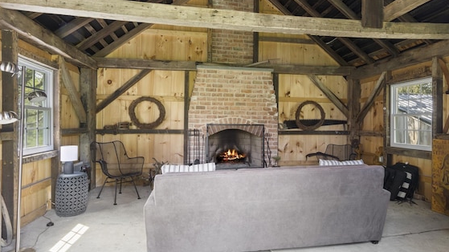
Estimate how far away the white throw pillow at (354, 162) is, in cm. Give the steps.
Edges: (341, 163), (363, 161)
Actual size ~ 28.7 cm
Size in pixels = sqrt((363 - 341)**2 + (163 - 161)**2) = 22 px
Focal length ~ 280 px
Distance from the camera = focal length * actual size / size in pixels = 280 * 28.7 / 22 = 365.3 cm
